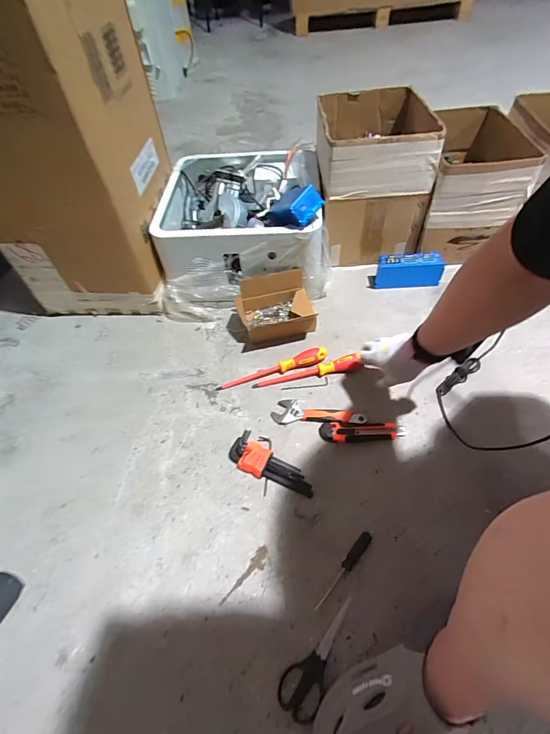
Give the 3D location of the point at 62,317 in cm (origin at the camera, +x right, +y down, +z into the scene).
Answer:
(-54.2, -12.4, 92.8)

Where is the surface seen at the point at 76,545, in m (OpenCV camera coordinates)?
(-0.339, 0.306, 0.620)

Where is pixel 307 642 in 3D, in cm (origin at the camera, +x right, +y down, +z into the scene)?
(4.7, 39.6, 52.0)

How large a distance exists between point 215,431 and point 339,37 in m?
2.079

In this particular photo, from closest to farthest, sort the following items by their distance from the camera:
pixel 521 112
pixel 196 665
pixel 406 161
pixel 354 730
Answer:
1. pixel 354 730
2. pixel 196 665
3. pixel 406 161
4. pixel 521 112

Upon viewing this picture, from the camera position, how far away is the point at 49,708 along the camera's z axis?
49.6 cm

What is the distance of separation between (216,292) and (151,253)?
6.91 inches

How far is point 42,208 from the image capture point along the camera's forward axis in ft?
2.276

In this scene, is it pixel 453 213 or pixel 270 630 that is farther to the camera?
pixel 453 213

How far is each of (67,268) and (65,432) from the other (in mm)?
358

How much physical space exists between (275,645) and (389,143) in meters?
0.926

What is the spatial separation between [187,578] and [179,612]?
4.6 centimetres

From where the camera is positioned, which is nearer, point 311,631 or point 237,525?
point 311,631

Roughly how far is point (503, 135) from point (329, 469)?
3.155 feet

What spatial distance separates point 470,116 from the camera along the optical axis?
953mm

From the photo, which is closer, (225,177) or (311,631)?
(311,631)

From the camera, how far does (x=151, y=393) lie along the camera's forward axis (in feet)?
2.608

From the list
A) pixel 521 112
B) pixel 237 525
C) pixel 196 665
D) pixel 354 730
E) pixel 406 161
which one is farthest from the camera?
pixel 521 112

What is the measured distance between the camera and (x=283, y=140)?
1.402 metres

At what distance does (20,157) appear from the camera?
2.028 ft

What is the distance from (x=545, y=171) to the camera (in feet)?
2.607

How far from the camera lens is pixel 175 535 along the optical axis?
0.622 meters

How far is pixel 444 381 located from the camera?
2.467ft
